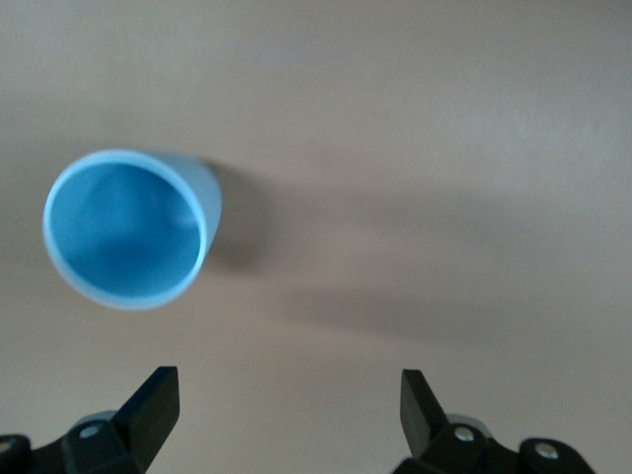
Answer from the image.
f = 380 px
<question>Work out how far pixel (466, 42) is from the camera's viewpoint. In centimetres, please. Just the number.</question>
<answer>26.4</answer>
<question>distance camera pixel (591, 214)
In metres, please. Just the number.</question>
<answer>0.307</answer>
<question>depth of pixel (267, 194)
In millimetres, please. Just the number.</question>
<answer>287</answer>
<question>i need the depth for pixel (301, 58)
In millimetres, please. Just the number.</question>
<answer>261</answer>
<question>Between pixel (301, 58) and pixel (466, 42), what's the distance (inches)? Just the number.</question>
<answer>4.5</answer>
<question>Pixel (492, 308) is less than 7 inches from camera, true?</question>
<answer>no</answer>
